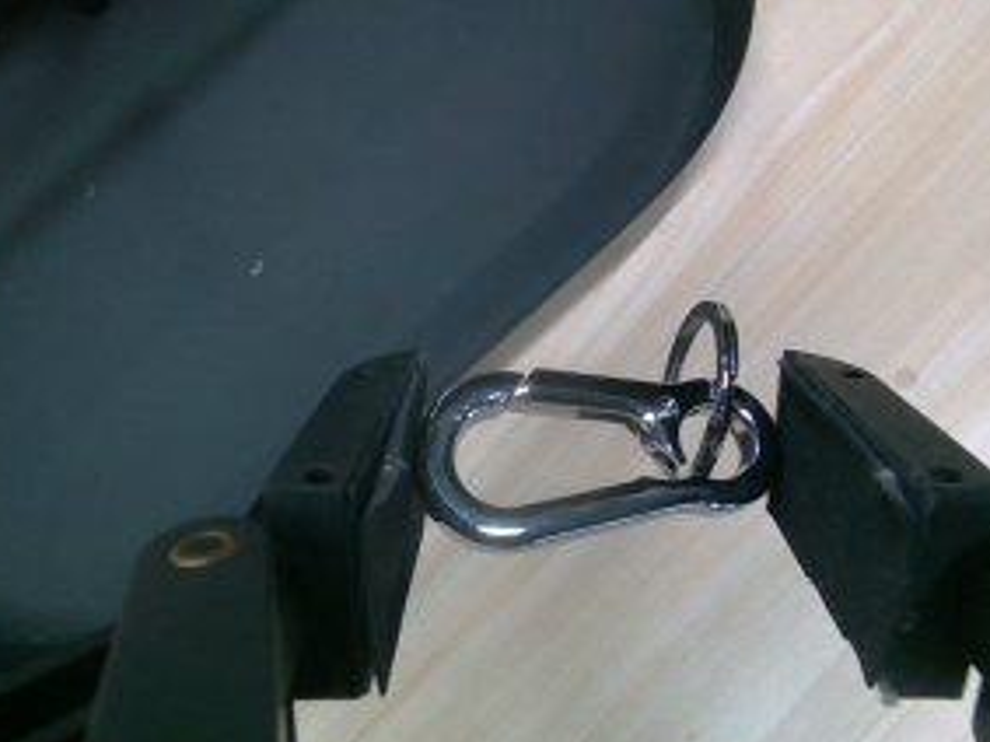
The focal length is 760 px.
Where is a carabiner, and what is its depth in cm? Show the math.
Position in the image: (645, 404)
Edges: (418, 458), (774, 458)
Apparent size = 774 − 418 = 356 px
Actual size ≈ 4.5 cm
Depth = focal length × actual size ÷ apparent size = 760 × 4.5 ÷ 356 = 9.6 cm
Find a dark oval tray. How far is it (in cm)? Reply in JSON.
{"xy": [236, 183], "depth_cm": 20.8}
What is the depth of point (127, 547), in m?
0.203
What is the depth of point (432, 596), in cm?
21.0
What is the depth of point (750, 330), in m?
0.221
